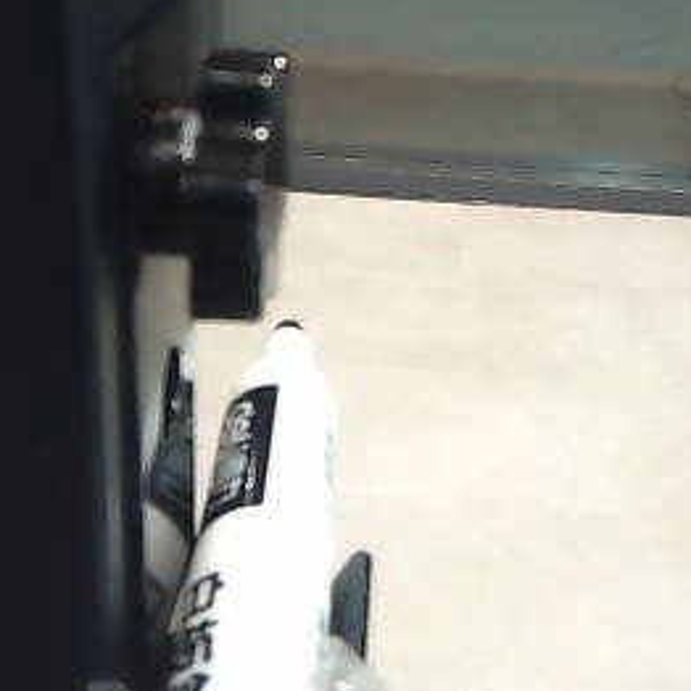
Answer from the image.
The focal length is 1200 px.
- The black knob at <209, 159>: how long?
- 2.1 centimeters.
